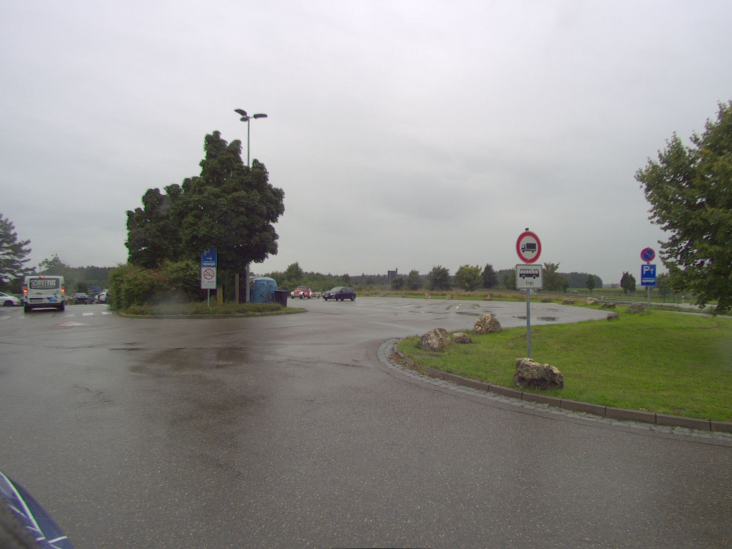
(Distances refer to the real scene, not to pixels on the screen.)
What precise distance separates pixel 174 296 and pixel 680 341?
21.3m

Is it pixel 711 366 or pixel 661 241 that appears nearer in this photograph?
pixel 711 366

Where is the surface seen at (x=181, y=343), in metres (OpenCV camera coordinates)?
(-4.55, 1.67, 11.46)

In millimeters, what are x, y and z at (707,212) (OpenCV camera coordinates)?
(6913, -1208, 9006)

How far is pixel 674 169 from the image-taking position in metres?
10.7

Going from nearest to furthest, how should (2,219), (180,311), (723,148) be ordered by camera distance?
(723,148) → (180,311) → (2,219)

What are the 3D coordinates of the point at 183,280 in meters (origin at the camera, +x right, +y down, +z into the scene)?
(-9.44, 0.29, 23.93)

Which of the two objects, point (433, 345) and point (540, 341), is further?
point (540, 341)

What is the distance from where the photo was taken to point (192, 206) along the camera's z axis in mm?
19868

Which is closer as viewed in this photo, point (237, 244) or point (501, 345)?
point (501, 345)

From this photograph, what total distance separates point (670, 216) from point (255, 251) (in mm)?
15534

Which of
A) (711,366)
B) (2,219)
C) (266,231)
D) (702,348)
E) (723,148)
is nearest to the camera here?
(711,366)

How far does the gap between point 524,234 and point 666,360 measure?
4306mm

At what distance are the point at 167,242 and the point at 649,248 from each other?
26.1 meters

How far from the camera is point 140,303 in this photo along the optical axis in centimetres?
2216

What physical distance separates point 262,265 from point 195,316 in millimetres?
4018

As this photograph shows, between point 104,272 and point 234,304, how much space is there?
8.05 metres

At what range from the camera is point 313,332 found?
44.7 ft

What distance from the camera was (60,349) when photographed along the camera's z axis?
10931 millimetres

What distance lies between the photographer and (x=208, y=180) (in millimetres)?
20278

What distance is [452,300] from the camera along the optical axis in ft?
188

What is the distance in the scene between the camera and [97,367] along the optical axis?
8430mm

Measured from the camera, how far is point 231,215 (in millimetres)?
19313
